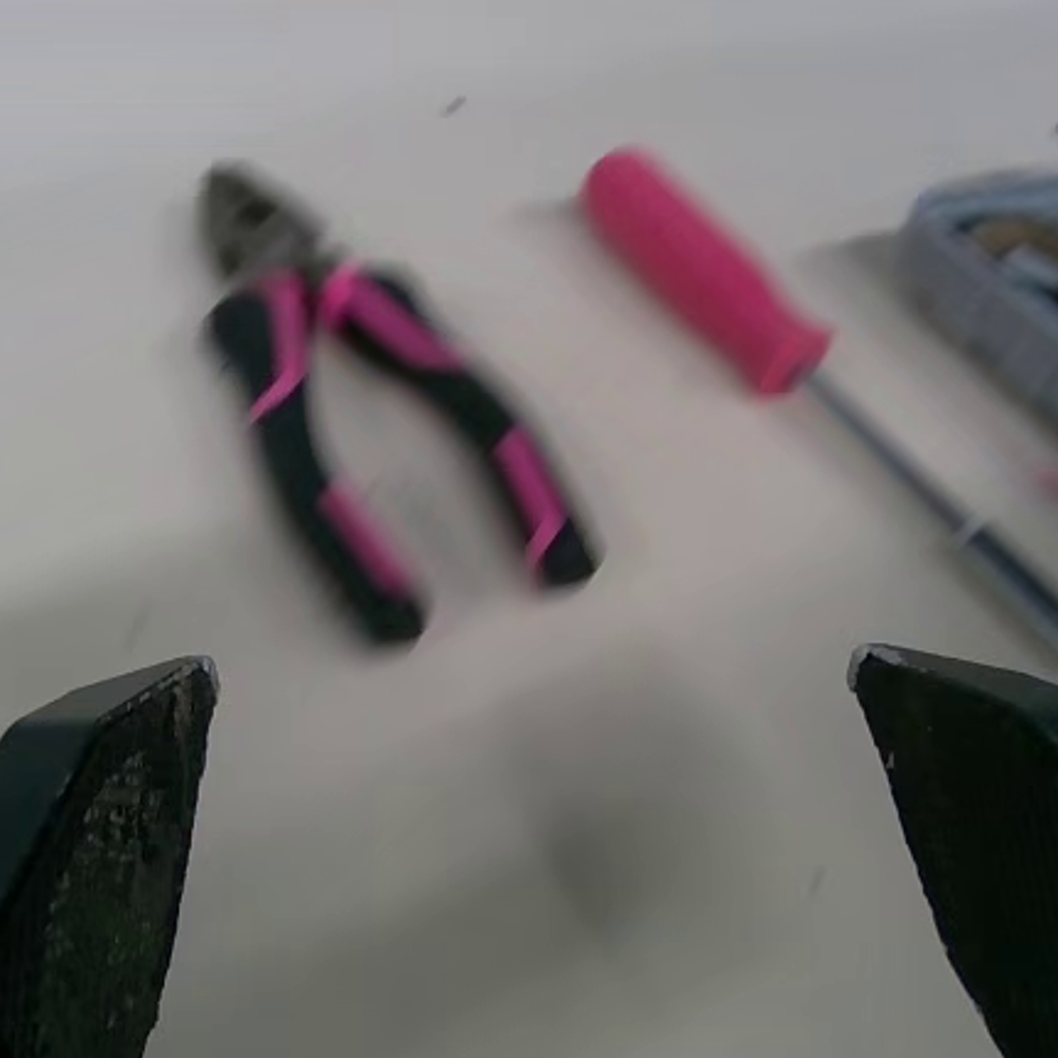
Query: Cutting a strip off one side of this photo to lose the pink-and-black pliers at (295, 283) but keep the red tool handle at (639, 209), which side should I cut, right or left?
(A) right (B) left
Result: B
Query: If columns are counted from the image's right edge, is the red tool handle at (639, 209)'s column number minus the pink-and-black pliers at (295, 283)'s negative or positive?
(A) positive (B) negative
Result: B
